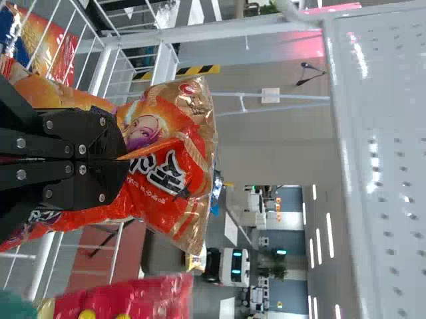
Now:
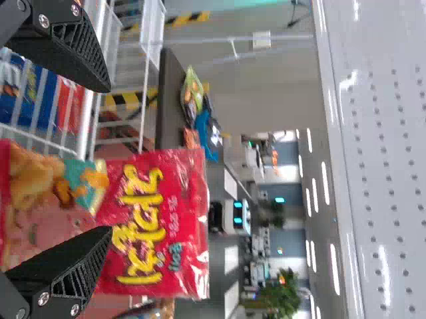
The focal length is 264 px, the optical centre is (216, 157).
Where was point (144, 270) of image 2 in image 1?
out of view
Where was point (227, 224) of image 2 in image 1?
[225, 275]
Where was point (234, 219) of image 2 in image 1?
[232, 270]
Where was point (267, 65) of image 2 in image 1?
[275, 121]
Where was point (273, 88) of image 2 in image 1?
[280, 144]
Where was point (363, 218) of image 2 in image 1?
out of view
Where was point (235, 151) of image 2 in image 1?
[238, 196]
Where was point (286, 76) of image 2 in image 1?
[294, 134]
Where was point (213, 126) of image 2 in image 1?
[217, 179]
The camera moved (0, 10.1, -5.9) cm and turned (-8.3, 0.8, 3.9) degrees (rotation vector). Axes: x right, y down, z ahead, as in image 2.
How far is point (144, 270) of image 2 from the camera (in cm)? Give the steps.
Match in image 1: out of view, so can't triangulate
Depth by eye ≈ 26.5 cm
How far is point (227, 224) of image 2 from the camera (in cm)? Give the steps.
Match in image 1: (225, 275)
Lens distortion: small
Without the rotation = (225, 275) rotated by (8.3, -0.8, -3.9) degrees = (227, 231)
Shift in y = 231 − 224 = 7 px, too small to triangulate
Depth by eye ≈ 440.0 cm
